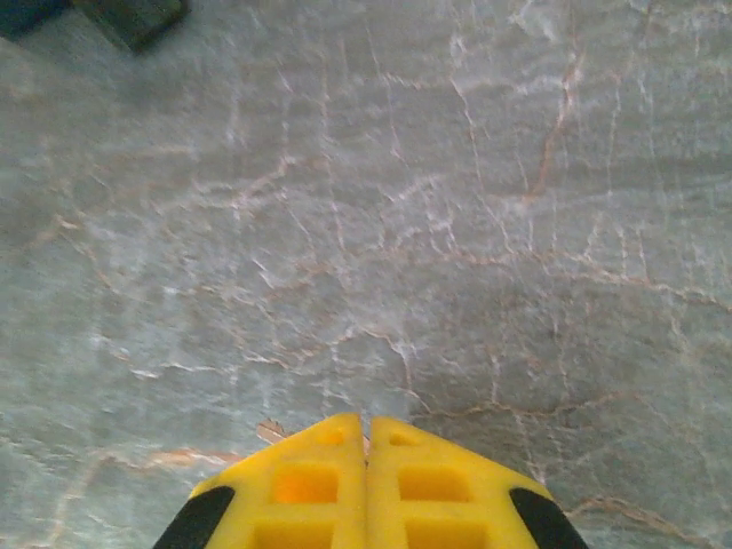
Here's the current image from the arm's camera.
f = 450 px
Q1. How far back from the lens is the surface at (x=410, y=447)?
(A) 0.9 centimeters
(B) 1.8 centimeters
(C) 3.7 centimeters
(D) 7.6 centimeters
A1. (D)

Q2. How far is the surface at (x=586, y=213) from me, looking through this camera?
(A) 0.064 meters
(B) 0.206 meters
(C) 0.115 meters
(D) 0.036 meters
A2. (C)

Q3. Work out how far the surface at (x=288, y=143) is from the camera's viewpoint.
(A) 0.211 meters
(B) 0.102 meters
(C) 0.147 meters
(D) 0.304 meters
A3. (C)

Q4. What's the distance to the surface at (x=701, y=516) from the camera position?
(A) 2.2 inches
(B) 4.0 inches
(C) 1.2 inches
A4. (B)

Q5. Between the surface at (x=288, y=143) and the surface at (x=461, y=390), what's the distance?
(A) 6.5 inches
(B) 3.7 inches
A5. (B)

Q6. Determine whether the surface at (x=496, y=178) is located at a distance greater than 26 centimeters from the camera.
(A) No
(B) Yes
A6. (A)

